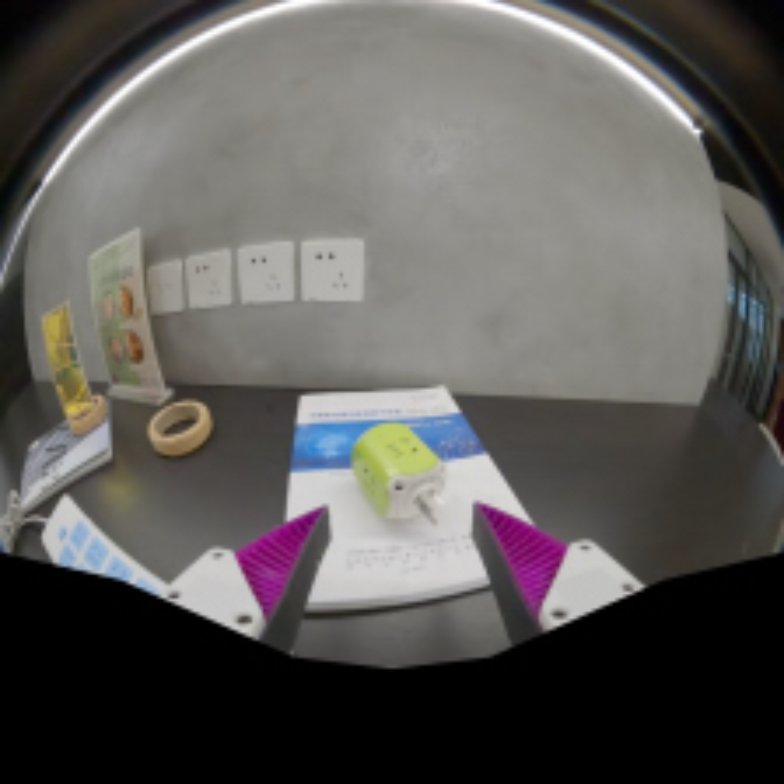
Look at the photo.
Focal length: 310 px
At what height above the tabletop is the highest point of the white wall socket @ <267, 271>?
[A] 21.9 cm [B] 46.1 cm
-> A
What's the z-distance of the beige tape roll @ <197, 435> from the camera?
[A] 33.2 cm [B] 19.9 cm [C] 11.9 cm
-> A
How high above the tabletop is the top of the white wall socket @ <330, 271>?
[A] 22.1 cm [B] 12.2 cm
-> A
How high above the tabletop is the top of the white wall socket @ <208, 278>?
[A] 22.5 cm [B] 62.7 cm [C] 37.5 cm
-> A
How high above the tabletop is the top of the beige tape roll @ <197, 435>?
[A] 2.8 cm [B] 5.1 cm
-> A
